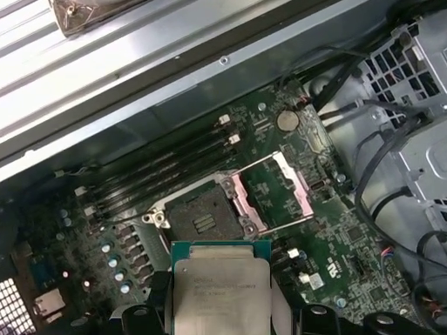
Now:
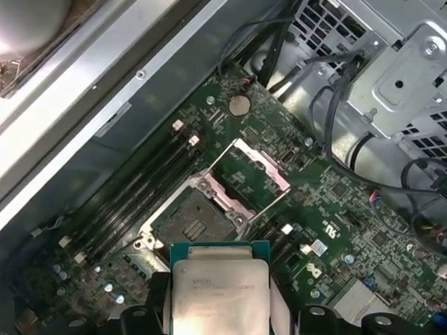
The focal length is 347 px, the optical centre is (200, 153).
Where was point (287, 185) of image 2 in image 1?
[310, 212]
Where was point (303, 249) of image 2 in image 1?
[302, 277]
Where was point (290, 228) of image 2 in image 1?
[296, 253]
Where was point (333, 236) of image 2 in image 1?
[333, 275]
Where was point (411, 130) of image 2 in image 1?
[444, 201]
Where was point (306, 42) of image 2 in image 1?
[371, 82]
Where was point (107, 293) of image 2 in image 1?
[102, 253]
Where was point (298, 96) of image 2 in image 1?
[345, 131]
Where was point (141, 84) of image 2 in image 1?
[221, 70]
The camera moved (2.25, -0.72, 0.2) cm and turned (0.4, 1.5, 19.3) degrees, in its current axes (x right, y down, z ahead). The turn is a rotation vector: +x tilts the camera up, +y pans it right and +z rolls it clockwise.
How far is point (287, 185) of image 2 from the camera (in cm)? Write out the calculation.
Same point in image 1: (310, 212)
Lens distortion: small
Without the rotation = (310, 212) rotated by (-0.4, -1.5, -19.3) degrees = (314, 176)
Shift in x = 314 − 287 = 27 px
Pixels from centre = 314 − 200 = 114 px
Depth = (focal length × move right − pixels from centre × move ahead) ÷ shift = (347 × 2.25 − 114 × 0.2) ÷ 27 = (780.75 − 22.8) ÷ 27 = 757.95 ÷ 27 = 28.1 cm
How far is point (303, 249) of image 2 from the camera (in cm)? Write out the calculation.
Same point in image 1: (302, 277)
Lens distortion: small
Without the rotation = (302, 277) rotated by (-0.4, -1.5, -19.3) degrees = (328, 240)
Shift in x = 328 − 303 = 25 px
Pixels from centre = 328 − 200 = 128 px
Depth = (focal length × move right − pixels from centre × move ahead) ÷ shift = (347 × 2.25 − 128 × 0.2) ÷ 25 = (780.75 − 25.6) ÷ 25 = 755.15 ÷ 25 = 30.2 cm
